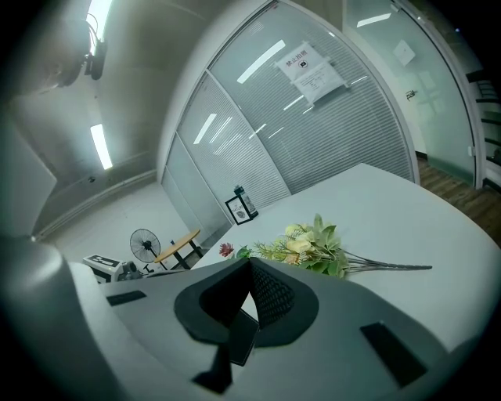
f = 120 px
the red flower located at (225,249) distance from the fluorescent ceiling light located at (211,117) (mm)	1429
